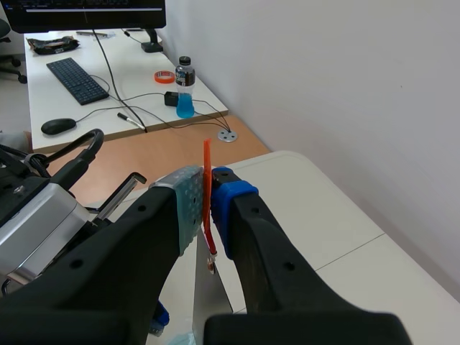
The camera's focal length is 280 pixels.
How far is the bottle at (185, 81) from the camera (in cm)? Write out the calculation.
Actual size ≈ 22.2 cm
Edges: (185, 56), (185, 118)
Size in pixels = 118 - 56 = 62 px
Distance = focal length · actual size / size in pixels = 280 · 22.2 / 62 = 100.3 cm
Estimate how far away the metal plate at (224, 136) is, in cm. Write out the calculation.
Actual size ≈ 7.0 cm
Edges: (217, 134), (236, 138)
Size in pixels = √((236 - 217)² + (138 - 134)²) = 19 px
Distance = focal length · actual size / size in pixels = 280 · 7.0 / 19 = 103.2 cm
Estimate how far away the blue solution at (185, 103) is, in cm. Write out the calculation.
Actual size ≈ 9.0 cm
Edges: (185, 93), (185, 118)
Size in pixels = 118 - 93 = 25 px
Distance = focal length · actual size / size in pixels = 280 · 9.0 / 25 = 100.8 cm
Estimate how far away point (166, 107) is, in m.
1.094
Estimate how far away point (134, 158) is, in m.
0.885
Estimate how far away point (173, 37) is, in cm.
146.5
